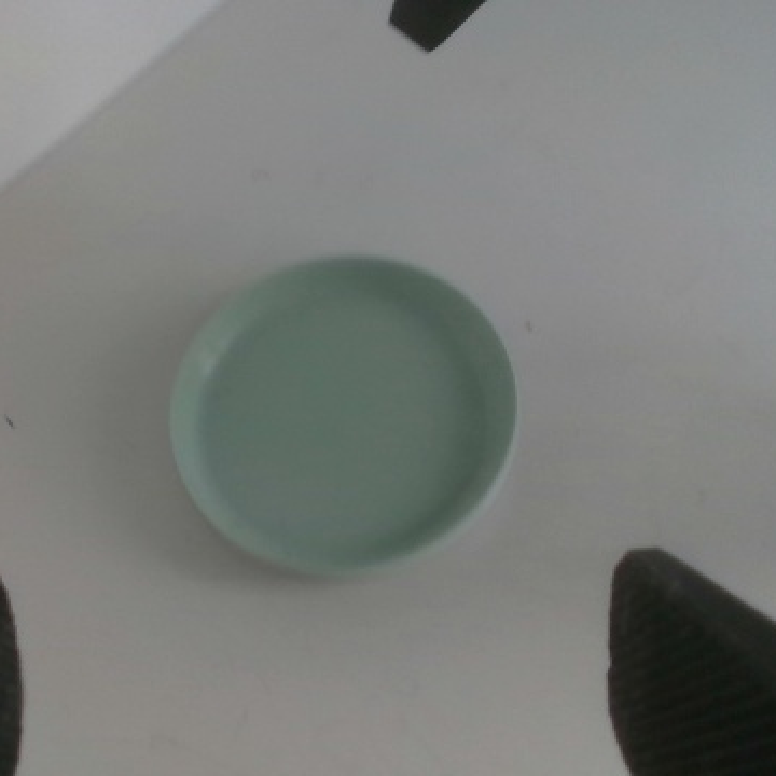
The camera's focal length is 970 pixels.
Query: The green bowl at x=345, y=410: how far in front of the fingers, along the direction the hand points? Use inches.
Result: 16.1 inches
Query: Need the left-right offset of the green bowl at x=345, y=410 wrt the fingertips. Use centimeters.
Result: right 2.9 centimeters
